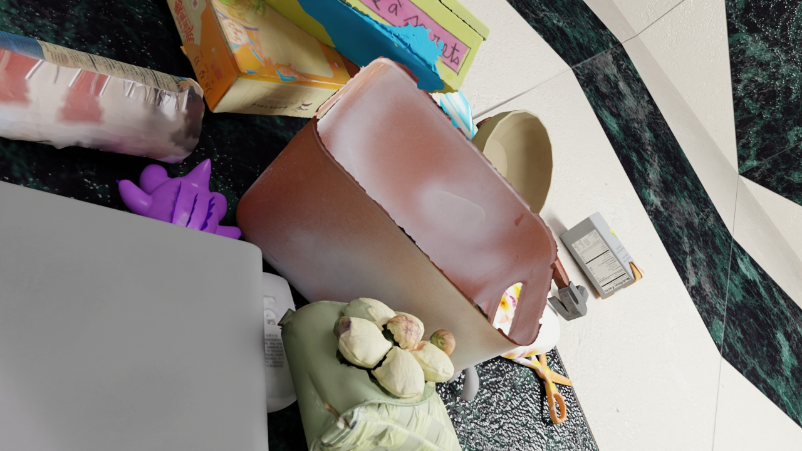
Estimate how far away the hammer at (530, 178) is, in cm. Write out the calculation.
Edges: (494, 116), (587, 311)
Physical span across the view ~ 29.4 cm
Span in the image = sqrt((587 - 494)**2 + (311 - 116)**2) = 216 px
Focal length ~ 570 px
Distance from the camera = focal length * physical span / span in the image = 570 * 29.4 / 216 = 77.6 cm
